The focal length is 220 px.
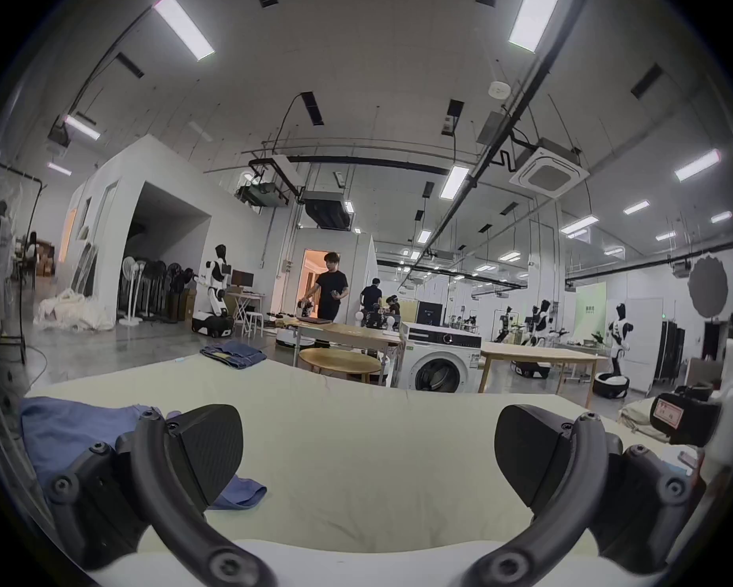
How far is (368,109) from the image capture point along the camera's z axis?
4009 mm

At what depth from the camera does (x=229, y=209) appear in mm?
4536

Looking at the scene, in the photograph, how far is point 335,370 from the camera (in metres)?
1.615

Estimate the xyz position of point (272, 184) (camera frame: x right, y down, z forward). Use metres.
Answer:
(-2.325, -2.719, 4.898)

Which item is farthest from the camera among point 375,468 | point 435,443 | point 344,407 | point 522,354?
point 522,354

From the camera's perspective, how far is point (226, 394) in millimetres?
589

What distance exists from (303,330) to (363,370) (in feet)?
1.883

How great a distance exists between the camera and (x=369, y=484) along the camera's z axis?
351 millimetres

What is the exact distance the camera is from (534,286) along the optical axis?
5.619 meters

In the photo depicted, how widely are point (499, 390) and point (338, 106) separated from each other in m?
6.440

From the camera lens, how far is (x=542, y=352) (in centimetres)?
163.7

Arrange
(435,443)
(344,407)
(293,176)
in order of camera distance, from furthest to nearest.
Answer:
(293,176)
(344,407)
(435,443)

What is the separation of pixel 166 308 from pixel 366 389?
4.693 metres

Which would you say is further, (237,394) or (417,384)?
(417,384)

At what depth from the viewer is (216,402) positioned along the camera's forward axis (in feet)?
1.713

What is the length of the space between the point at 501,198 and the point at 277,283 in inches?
305.12

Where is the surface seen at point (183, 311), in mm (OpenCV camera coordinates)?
(-3693, 349, 3559)

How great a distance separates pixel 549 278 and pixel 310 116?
7934 mm

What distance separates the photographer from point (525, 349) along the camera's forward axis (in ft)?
5.850

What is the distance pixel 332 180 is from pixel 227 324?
6.255 metres

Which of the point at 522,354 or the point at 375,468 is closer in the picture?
the point at 375,468

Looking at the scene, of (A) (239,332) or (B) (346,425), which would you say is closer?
(B) (346,425)

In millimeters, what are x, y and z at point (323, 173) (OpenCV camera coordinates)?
(-1483, -4131, 6977)
